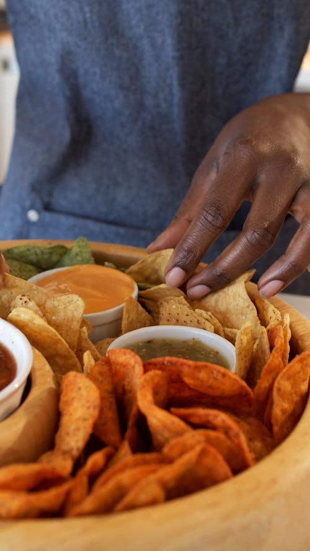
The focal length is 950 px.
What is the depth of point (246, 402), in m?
0.58
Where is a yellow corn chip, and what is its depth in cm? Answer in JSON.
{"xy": [45, 341], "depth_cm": 63.2}
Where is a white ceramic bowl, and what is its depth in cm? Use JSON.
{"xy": [181, 335], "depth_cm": 67.8}
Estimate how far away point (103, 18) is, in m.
0.86
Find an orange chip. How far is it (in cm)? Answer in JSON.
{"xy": [180, 477], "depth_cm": 50.6}
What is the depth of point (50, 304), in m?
0.67
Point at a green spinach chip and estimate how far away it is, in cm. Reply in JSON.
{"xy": [36, 255], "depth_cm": 80.0}
